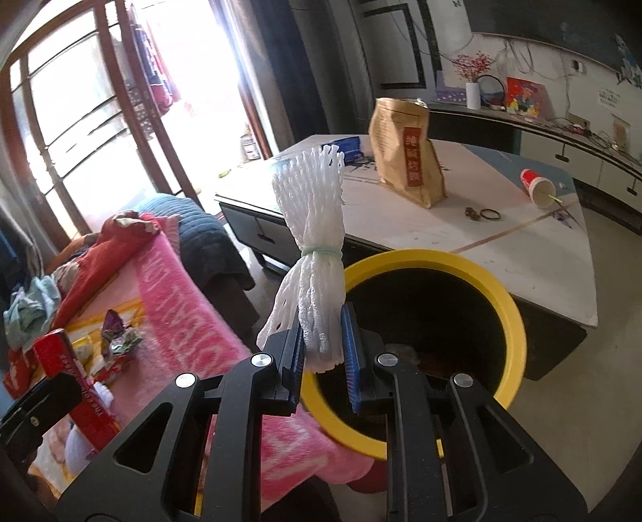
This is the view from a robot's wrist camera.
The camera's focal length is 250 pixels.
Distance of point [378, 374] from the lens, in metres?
0.075 metres

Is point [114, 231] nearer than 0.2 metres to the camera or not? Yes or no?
No

